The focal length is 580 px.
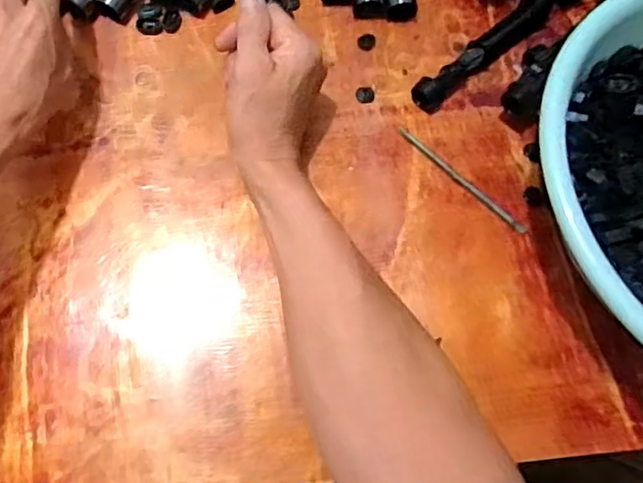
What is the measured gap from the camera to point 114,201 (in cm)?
42.7

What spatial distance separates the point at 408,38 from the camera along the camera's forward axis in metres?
0.485

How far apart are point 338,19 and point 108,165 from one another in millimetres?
230

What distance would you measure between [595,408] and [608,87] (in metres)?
0.217

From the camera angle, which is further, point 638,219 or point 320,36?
point 320,36

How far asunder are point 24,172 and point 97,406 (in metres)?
0.185

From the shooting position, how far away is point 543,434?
42.4 centimetres

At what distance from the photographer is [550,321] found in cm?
43.7

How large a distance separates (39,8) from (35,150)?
11.8cm

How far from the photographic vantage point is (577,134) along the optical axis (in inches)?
16.52

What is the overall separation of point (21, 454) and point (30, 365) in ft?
0.181

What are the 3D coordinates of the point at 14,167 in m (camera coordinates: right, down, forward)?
(-0.243, -0.057, 0.427)

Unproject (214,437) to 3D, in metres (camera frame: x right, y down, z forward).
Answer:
(-0.073, 0.125, 0.397)

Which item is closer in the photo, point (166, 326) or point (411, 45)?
point (166, 326)

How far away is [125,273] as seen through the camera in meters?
0.417

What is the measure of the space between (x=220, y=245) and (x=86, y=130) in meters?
0.147

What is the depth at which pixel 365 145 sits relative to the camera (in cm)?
45.6

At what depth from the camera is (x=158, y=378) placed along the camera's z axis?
402mm

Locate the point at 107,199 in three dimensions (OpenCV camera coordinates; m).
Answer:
(-0.165, -0.033, 0.427)

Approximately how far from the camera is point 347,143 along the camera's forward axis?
0.454m

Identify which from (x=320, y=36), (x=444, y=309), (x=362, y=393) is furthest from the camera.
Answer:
(x=320, y=36)

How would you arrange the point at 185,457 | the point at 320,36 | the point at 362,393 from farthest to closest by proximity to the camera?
the point at 320,36 → the point at 185,457 → the point at 362,393

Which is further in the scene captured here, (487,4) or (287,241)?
(487,4)
